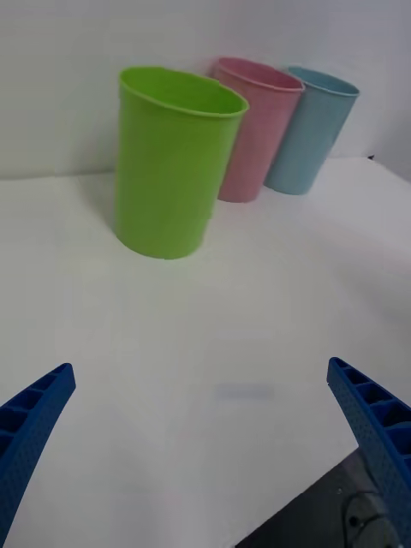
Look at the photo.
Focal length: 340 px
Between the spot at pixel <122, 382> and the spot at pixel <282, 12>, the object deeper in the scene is the spot at pixel <282, 12>.
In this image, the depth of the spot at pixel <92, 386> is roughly 13.6in.
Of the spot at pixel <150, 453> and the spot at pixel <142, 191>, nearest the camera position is the spot at pixel <150, 453>.
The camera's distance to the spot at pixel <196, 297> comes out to 18.7in.
